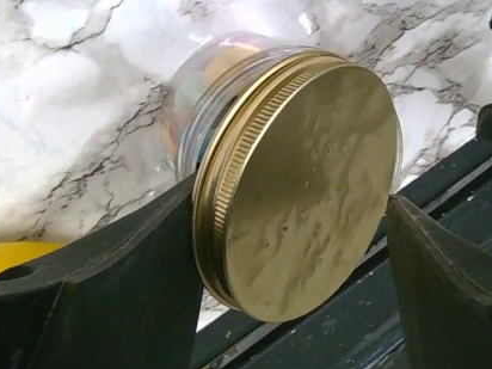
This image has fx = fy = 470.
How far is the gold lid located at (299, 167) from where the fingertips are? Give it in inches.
0.8 in.
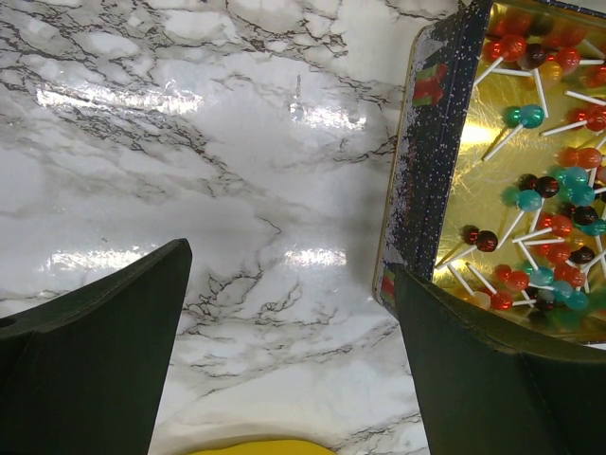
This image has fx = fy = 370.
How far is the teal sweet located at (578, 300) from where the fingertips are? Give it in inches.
9.1 in.
